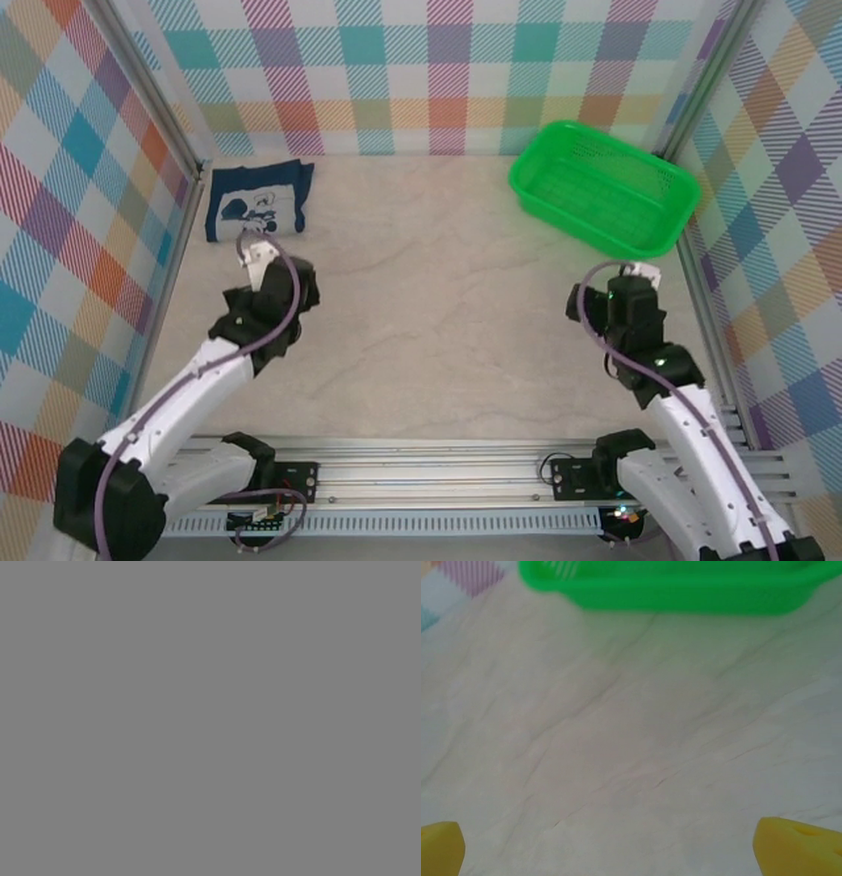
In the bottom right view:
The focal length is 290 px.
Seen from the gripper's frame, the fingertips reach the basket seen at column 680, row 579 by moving 2.9 inches right, 3.0 inches up and 9.8 inches forward.
